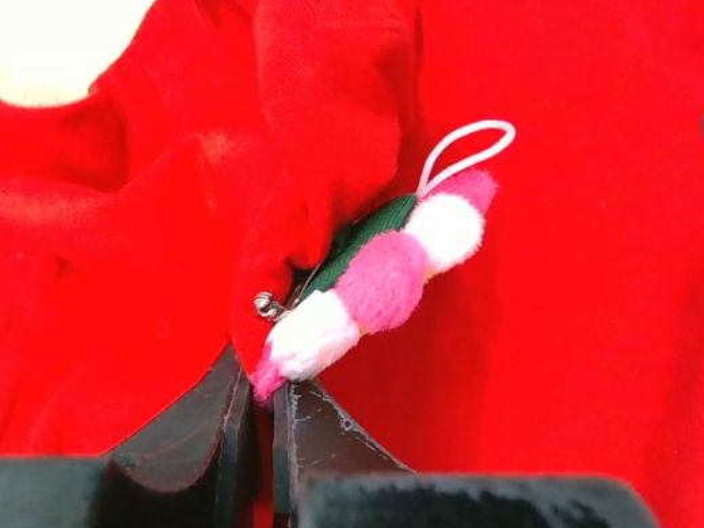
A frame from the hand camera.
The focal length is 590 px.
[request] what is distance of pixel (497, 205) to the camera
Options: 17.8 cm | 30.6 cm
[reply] 17.8 cm
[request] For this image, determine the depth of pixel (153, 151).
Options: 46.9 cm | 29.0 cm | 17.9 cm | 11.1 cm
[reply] 17.9 cm
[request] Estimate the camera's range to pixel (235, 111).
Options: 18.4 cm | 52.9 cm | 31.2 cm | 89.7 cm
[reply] 18.4 cm
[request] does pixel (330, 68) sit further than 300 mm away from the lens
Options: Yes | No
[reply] No
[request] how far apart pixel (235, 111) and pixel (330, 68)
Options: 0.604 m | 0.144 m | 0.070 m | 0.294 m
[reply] 0.070 m
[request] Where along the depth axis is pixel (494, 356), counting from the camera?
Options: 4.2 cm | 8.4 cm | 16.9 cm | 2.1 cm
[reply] 16.9 cm
